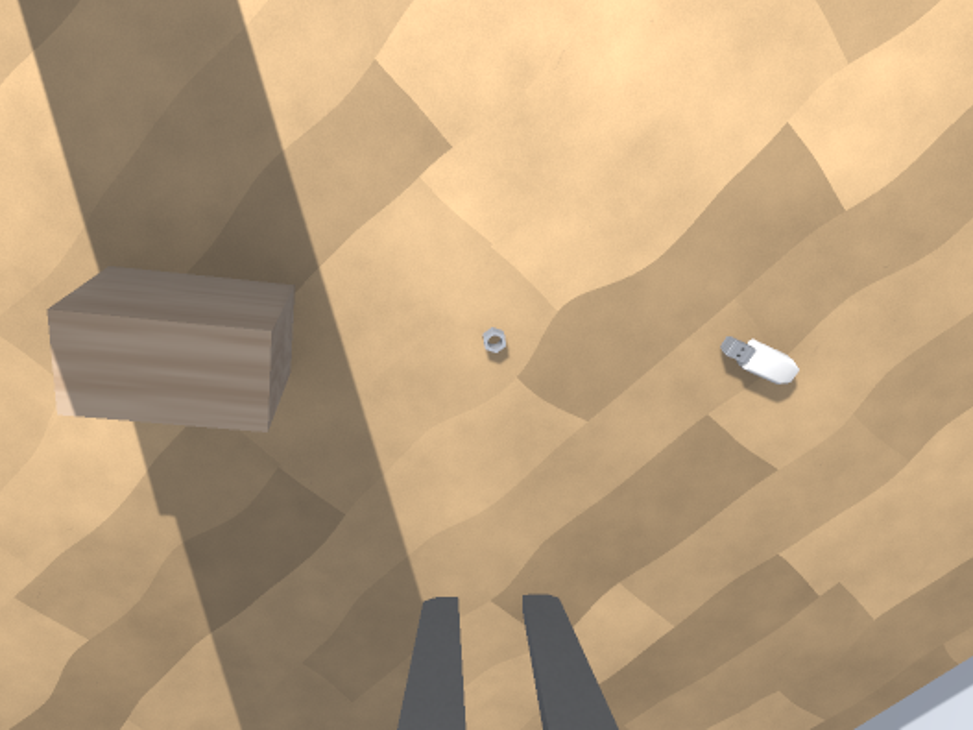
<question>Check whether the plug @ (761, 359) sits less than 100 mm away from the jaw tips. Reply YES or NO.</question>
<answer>NO</answer>
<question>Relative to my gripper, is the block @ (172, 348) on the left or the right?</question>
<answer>Left</answer>
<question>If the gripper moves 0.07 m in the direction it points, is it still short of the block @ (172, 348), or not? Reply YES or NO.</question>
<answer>YES</answer>
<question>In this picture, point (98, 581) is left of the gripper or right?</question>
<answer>Left</answer>
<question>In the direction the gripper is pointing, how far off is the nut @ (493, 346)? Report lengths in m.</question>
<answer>0.165 m</answer>
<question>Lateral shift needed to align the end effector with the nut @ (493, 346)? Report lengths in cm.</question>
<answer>Right 1.8 cm</answer>
